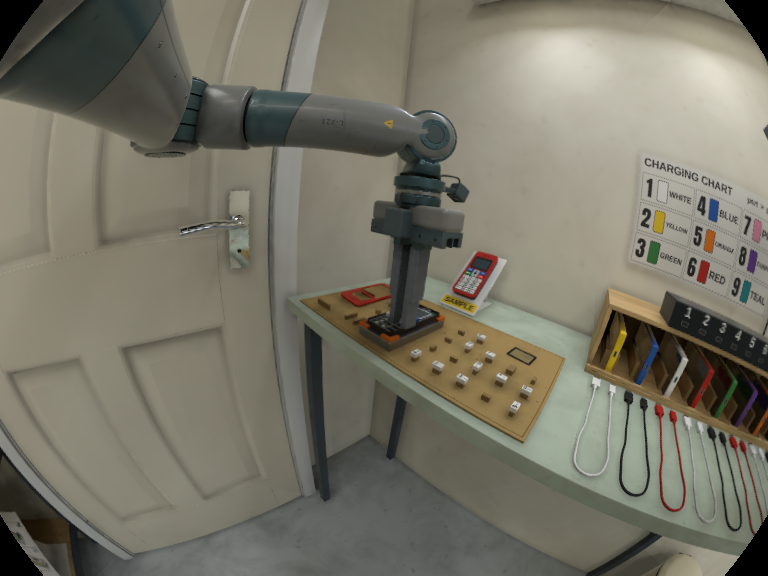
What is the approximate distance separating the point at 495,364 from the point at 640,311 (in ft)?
0.914

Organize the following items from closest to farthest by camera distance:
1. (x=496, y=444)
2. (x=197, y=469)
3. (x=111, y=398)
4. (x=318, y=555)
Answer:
1. (x=496, y=444)
2. (x=111, y=398)
3. (x=197, y=469)
4. (x=318, y=555)

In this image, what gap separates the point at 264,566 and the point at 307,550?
0.172m

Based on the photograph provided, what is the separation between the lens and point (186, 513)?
17.95 inches

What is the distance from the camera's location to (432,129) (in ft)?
0.927

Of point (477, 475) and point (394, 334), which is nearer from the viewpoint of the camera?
point (394, 334)

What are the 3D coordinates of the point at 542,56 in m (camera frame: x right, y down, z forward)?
(0.392, -0.573, 0.404)

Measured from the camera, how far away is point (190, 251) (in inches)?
15.38

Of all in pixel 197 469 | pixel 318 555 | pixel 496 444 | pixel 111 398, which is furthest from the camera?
pixel 318 555

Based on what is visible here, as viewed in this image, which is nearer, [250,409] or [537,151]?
[537,151]

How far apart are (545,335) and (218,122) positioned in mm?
641

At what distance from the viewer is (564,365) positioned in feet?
1.210

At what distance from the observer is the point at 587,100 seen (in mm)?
372

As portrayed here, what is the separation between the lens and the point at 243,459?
1.931ft

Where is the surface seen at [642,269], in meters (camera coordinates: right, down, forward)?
(0.537, -0.038, 0.373)

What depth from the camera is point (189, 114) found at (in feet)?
0.656

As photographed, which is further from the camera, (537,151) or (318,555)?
(318,555)

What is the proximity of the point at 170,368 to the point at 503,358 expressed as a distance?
622 mm

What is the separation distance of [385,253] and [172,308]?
66.3cm

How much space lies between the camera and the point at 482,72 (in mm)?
532

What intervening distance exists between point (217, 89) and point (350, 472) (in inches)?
50.12

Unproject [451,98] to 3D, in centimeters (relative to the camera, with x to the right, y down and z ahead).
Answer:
(19.4, -54.3, 62.1)

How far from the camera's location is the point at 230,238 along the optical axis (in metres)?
0.435
